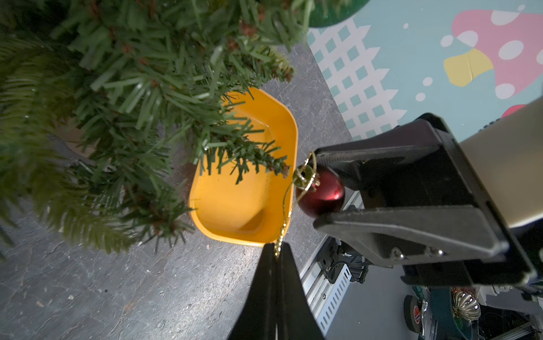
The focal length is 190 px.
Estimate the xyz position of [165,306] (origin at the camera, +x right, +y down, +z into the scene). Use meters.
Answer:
(-0.140, 0.171, 0.246)

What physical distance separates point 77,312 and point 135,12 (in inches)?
11.16

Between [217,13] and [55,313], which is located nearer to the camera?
[217,13]

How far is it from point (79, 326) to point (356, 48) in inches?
29.85

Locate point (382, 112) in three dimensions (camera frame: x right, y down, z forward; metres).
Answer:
(0.339, -0.152, 0.591)

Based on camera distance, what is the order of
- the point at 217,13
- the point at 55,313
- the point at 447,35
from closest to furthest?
the point at 217,13 → the point at 55,313 → the point at 447,35

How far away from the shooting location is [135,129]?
0.09m

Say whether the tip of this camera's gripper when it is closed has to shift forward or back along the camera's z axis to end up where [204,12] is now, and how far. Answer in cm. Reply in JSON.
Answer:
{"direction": "back", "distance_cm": 2.2}

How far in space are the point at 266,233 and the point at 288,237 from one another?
0.08m

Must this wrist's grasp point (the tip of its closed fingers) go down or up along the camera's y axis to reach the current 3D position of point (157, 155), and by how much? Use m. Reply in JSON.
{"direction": "up", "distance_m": 0.055}

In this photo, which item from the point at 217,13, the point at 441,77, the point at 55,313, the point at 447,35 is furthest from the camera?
the point at 441,77

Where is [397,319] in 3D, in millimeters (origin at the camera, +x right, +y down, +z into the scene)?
(353, 412, 542)

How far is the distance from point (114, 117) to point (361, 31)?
25.65 inches

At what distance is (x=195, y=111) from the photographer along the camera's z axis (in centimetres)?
8.7

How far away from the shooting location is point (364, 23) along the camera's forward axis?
53.1 cm

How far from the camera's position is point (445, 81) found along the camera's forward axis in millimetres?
470

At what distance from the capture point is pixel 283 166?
0.279ft

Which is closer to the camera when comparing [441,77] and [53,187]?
[53,187]

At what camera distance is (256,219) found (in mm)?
350

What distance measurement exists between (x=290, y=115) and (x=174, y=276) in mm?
316

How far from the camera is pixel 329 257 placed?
1.413 ft

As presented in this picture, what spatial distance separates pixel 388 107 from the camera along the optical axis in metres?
0.57

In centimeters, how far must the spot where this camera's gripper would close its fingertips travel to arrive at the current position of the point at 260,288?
2.9

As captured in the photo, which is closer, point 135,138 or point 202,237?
point 135,138

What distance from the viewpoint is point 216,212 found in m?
0.31

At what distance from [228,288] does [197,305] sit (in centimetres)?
4.7

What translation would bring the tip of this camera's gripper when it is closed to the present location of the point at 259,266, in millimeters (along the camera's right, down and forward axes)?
(-6, -11, -16)
